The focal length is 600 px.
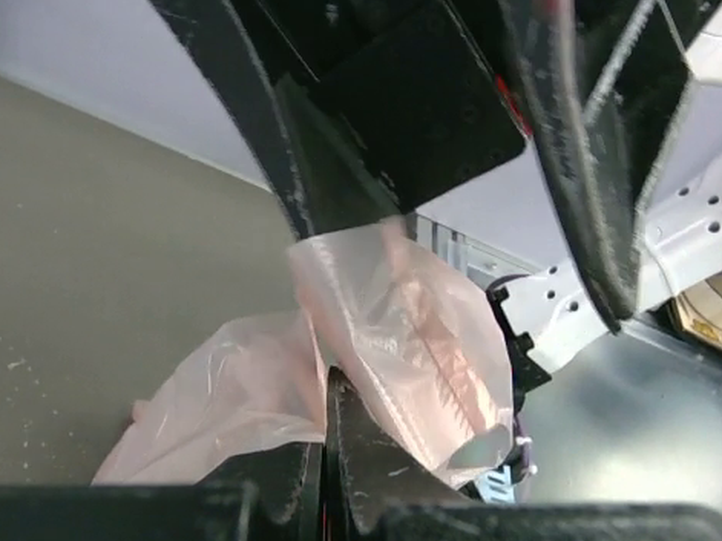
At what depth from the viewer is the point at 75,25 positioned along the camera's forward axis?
633 mm

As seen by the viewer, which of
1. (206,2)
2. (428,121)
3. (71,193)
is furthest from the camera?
(71,193)

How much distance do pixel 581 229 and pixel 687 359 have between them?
86.7 centimetres

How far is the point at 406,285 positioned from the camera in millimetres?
155

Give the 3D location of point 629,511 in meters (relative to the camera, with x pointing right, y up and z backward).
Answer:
(0.015, -0.014, -0.034)

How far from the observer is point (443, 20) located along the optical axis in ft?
0.511

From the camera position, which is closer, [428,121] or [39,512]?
[39,512]

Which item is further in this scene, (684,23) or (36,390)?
(36,390)

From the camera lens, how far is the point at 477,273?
769mm

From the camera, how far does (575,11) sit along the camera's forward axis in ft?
0.467

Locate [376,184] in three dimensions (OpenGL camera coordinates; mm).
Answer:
(4, 24, -174)

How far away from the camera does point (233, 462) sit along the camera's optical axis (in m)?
0.087

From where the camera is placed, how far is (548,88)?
108 millimetres

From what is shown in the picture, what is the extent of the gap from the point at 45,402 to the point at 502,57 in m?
0.400

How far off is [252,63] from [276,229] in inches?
20.46

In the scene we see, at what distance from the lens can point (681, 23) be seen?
23.0 centimetres

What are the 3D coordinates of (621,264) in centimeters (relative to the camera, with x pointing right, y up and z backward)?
(4.4, 0.1, -10.4)

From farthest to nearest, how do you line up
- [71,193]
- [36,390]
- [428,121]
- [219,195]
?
[219,195] → [71,193] → [36,390] → [428,121]

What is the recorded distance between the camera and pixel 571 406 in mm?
679

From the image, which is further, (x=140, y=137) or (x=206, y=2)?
(x=140, y=137)

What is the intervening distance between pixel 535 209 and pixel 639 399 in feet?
0.878

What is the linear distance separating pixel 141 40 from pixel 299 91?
0.564 m
